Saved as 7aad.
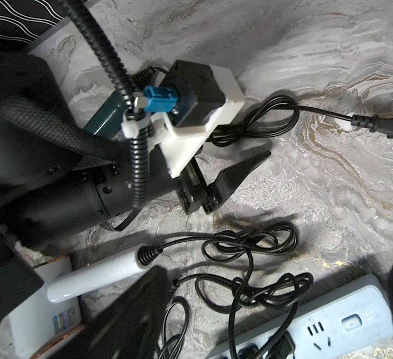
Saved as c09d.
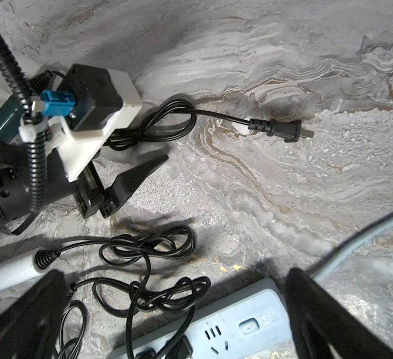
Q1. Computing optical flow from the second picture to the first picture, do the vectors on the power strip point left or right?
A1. Right.

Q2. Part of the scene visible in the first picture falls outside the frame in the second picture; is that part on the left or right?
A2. Left.

